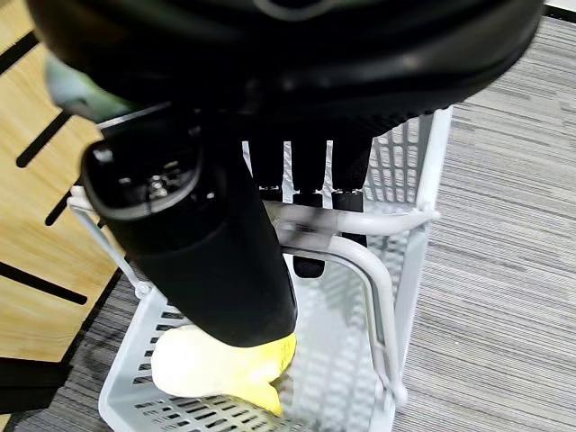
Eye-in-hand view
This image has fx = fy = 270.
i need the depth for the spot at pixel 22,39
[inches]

13.3 inches from the camera.

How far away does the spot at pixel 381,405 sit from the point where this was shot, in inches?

Looks like 9.2 inches.

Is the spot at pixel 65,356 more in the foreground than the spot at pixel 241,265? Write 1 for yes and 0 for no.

0

